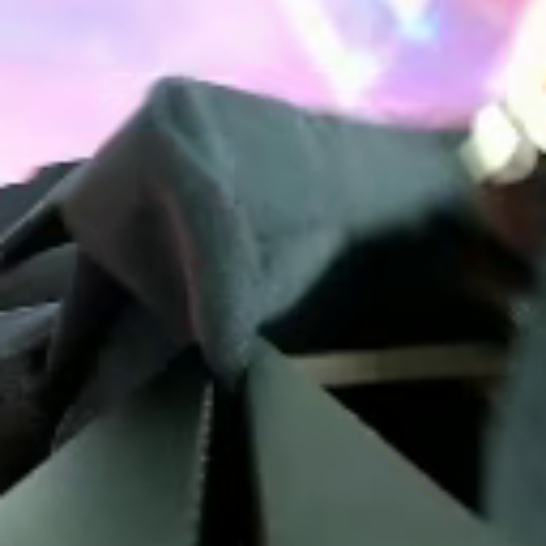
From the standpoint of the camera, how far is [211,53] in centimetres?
69.9

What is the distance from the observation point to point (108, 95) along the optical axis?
2.119 ft

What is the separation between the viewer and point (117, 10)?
684 millimetres

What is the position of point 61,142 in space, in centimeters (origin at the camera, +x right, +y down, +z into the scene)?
(-12.8, -7.9, 61.4)

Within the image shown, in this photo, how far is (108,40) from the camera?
669 millimetres

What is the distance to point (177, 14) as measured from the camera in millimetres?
704

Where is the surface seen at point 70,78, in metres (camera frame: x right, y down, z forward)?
(-0.129, -0.123, 0.641)

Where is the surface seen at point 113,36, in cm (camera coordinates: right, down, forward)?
(-10.6, -15.8, 67.2)

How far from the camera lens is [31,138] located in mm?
608

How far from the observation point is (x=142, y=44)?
678mm

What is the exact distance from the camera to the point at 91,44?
661 mm

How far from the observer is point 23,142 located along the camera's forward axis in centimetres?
60.3

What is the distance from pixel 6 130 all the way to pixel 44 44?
7.6cm
